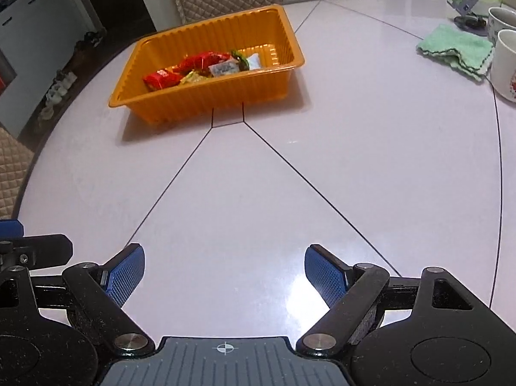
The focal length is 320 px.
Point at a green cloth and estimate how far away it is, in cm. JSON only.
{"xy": [467, 52], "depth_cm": 37.2}
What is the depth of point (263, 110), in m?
0.441
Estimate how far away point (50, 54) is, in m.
2.356
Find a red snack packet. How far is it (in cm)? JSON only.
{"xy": [160, 79], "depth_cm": 50.9}
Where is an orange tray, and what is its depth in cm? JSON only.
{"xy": [262, 31], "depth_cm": 53.2}
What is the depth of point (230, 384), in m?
0.046
